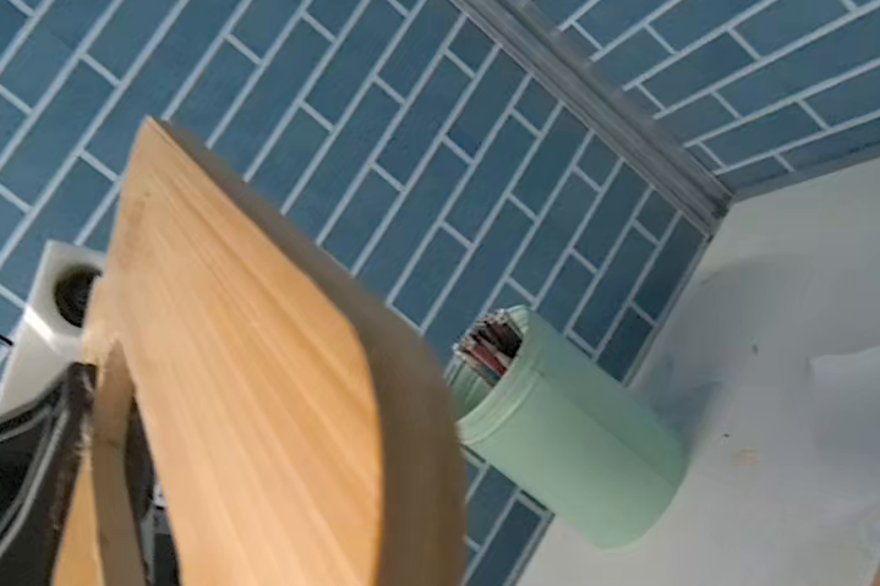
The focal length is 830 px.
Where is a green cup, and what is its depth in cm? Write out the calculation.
Pixel: (556, 425)
Edge pixels: (518, 484), (607, 375)
Size in pixels = √((607 − 518)² + (484 − 375)²) = 141 px
Actual size ≈ 9.6 cm
Depth = focal length × actual size ÷ size in pixels = 830 × 9.6 ÷ 141 = 56.5 cm
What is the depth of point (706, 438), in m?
0.61
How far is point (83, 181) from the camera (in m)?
0.69
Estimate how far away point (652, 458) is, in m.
0.59
